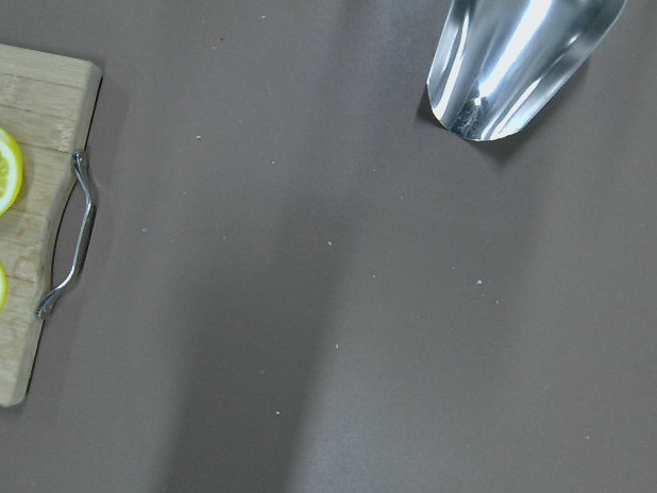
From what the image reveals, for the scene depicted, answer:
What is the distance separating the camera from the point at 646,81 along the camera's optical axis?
32.9 cm

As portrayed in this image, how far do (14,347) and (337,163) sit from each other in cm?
25.0

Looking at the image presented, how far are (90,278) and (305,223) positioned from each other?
156 mm

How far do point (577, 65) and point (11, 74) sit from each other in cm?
37.7

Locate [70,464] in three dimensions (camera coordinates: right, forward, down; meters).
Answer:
(-0.178, 0.340, 0.151)

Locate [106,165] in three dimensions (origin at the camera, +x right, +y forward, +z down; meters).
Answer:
(-0.157, 0.347, -0.058)

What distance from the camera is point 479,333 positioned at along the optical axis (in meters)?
0.33

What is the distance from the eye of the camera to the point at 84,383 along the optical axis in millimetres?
342

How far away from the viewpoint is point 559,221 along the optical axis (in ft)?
1.08

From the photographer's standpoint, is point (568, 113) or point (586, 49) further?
point (568, 113)

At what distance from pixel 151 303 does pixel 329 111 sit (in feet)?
0.60

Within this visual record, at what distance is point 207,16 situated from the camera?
348 millimetres

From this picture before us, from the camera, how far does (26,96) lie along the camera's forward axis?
33.5cm

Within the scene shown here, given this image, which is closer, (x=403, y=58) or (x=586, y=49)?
(x=586, y=49)

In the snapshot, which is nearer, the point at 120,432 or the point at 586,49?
the point at 586,49

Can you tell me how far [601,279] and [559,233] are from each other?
4.1 centimetres

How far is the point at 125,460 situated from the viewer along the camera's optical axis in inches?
13.31

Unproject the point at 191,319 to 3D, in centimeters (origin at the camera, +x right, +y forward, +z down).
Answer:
(-9.4, 34.0, 5.0)

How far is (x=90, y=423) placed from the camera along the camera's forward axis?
13.40 inches

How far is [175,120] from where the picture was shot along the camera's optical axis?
346 millimetres

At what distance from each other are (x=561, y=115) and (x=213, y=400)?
1.003 feet
